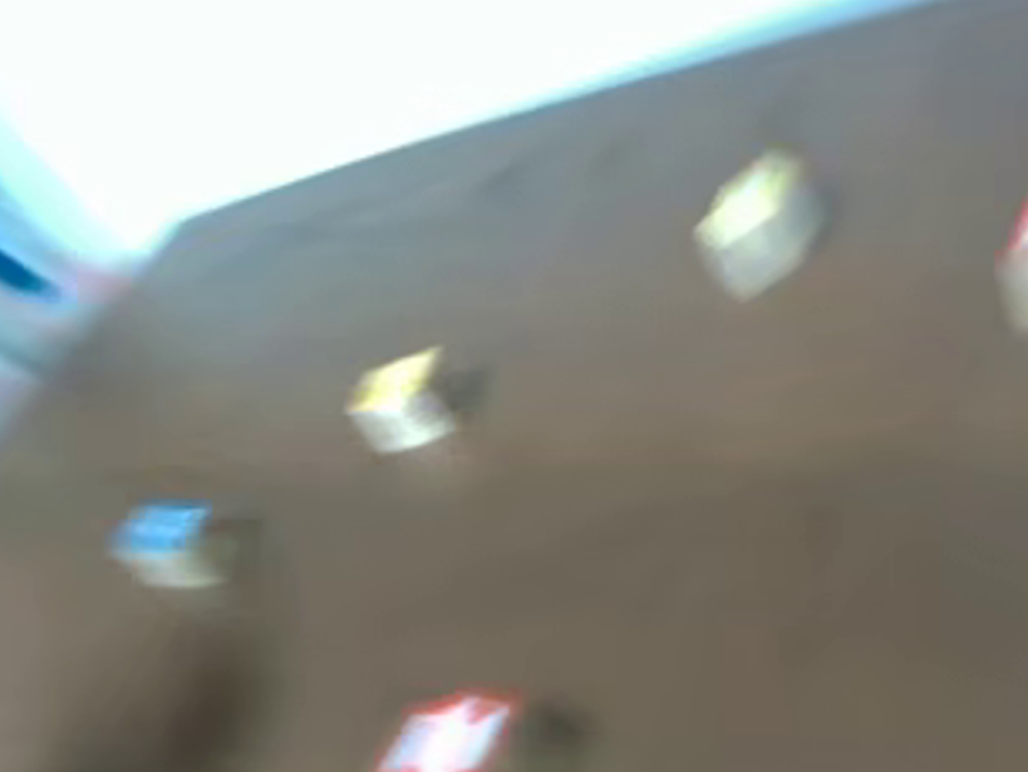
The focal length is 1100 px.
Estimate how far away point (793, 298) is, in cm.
44.0
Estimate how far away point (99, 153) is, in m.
1.112
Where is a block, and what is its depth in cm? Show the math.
Pixel: (760, 227)
Opposite edges: (731, 184), (793, 268)
Size in the image = sqrt((793 - 731)**2 + (268 - 184)**2) = 104 px
Physical size ~ 4.4 cm
Distance = focal length * physical size / size in the image = 1100 * 4.4 / 104 = 46.5 cm
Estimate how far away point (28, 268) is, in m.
1.205
